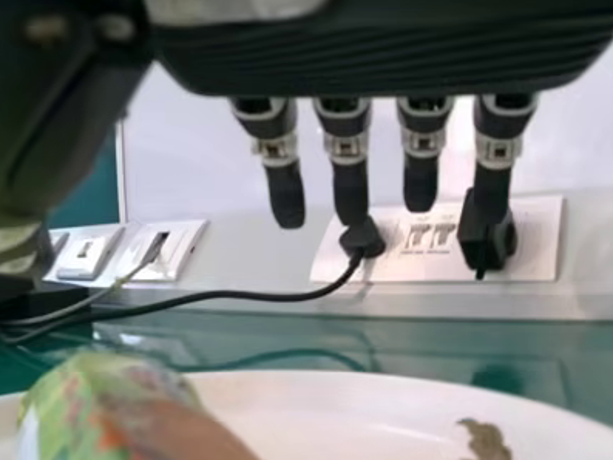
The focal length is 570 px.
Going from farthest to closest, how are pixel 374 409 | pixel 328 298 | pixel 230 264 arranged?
pixel 230 264, pixel 328 298, pixel 374 409

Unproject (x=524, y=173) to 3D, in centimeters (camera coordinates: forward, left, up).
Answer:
(48.4, -19.2, 5.1)

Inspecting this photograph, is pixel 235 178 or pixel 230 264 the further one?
pixel 235 178

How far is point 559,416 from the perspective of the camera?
16.4 centimetres

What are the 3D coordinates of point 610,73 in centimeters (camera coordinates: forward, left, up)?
(43.7, -25.6, 13.6)

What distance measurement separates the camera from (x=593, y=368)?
27.5cm

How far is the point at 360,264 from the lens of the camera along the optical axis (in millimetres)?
483

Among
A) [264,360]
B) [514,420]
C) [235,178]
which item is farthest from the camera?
[235,178]

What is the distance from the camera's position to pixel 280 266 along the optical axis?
1.782 ft

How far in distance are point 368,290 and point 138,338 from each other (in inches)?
7.63

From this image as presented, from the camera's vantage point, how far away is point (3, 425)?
226mm

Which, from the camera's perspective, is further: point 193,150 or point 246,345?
point 193,150

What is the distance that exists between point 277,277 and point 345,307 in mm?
85

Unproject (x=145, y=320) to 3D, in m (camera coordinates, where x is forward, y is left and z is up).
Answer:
(0.538, 0.154, -0.085)

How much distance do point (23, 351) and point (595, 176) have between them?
0.499 metres

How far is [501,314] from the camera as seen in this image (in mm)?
401

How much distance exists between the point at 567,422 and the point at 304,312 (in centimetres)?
34.3

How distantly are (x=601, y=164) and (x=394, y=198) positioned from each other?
0.643ft

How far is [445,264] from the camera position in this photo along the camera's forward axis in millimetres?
437

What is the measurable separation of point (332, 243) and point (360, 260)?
4.5 centimetres

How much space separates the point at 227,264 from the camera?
581 millimetres

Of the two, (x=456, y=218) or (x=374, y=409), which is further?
(x=456, y=218)

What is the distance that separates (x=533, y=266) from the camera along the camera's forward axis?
0.399 m
